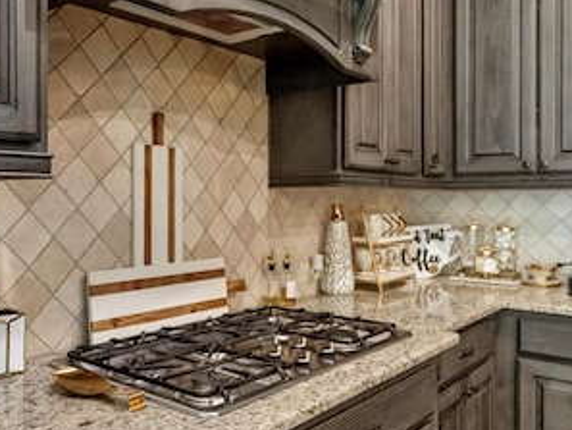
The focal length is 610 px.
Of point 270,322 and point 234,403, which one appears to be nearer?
point 234,403

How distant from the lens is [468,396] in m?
2.33

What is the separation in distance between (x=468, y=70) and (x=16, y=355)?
2489 mm

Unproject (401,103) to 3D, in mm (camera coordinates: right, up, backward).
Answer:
(483, 471, -2720)

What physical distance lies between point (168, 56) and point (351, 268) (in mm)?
1267

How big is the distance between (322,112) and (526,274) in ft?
4.96

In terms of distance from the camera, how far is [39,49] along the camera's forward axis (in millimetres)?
1171

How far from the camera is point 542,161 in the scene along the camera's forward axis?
289 cm

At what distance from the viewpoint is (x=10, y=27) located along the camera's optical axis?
1.12 m

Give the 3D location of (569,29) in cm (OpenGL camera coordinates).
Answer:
(121, 79, -285)

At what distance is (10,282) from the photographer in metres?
1.47

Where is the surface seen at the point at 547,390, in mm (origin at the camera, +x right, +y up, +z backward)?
(1053, -722, -2554)

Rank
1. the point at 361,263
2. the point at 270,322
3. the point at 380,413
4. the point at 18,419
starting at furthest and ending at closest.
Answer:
the point at 361,263 > the point at 270,322 > the point at 380,413 > the point at 18,419

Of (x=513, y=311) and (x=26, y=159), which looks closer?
(x=26, y=159)

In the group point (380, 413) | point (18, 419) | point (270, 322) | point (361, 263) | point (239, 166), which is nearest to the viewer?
point (18, 419)

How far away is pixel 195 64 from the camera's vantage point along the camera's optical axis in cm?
205

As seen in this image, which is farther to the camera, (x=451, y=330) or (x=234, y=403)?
(x=451, y=330)

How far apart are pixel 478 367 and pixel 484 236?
1.11 m

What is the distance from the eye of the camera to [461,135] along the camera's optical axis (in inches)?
121

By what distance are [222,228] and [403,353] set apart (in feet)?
2.66

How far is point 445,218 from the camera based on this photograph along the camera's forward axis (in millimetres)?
3518

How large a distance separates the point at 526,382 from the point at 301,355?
4.82ft

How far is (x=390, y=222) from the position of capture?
3.01 meters
